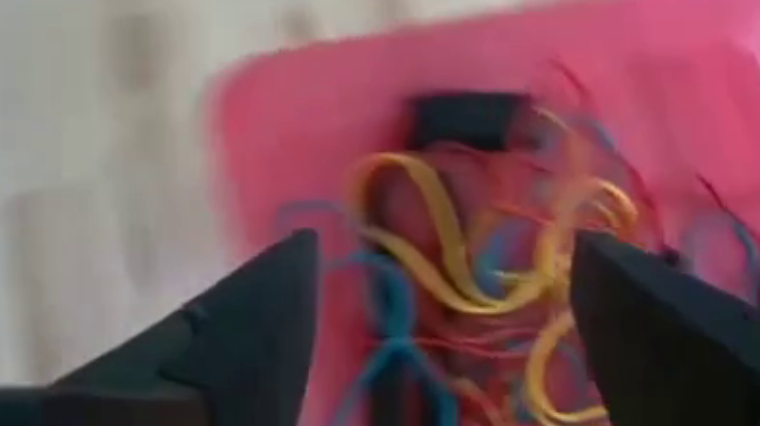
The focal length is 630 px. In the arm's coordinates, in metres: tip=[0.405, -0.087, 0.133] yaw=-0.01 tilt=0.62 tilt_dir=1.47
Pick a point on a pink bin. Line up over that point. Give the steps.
Pink bin: pixel (759, 72)
Going straight down, the gripper lands at: (403, 293)
Gap right in the picture ≈ 0.170 m
Gap up in the picture ≈ 0.105 m
Picture right, in the arm's axes = (cos(yaw), sin(yaw)) = (cos(-0.01), sin(-0.01)) = (1.000, -0.010)
Picture up, in the arm's axes = (-sin(yaw), cos(yaw)) = (0.010, 1.000)
Move = gap right · picture right + gap up · picture up = 0.170 · (1.000, -0.010) + 0.105 · (0.010, 1.000) = (0.171, 0.103) m
New position = tip + move = (0.405, -0.087) + (0.171, 0.103) = (0.576, 0.016) m
Length of the move = √(0.171² + 0.103²) = 0.200 m
Already lined up (within 0.02 m)? 0.200 ≥ 0.02, so no
